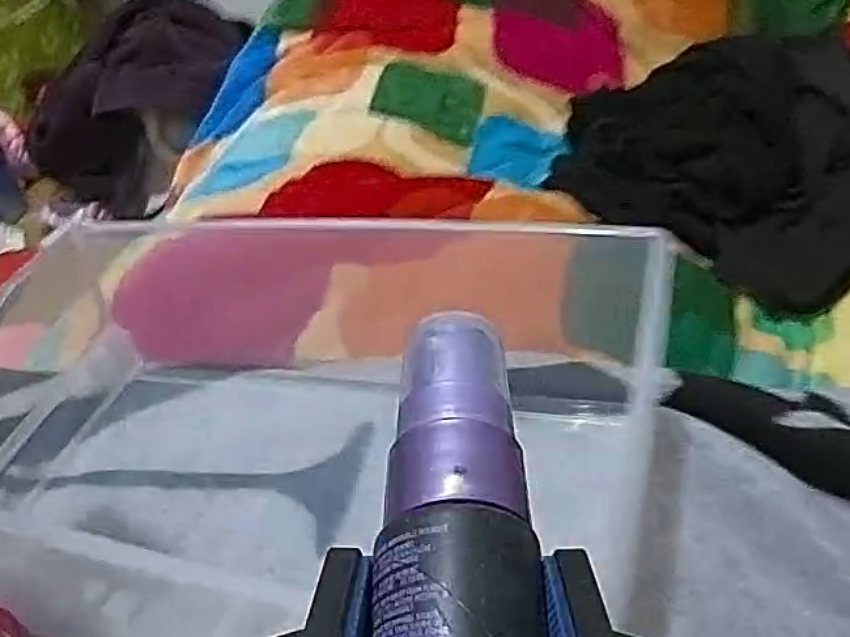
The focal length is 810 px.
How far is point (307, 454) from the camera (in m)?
0.303
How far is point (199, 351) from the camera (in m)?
0.352
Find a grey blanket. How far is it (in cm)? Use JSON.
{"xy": [791, 623], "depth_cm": 21.8}
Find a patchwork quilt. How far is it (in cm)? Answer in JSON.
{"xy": [594, 32], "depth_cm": 76.6}
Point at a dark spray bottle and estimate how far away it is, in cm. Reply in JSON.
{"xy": [455, 623], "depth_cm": 10.0}
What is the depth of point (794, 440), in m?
0.256
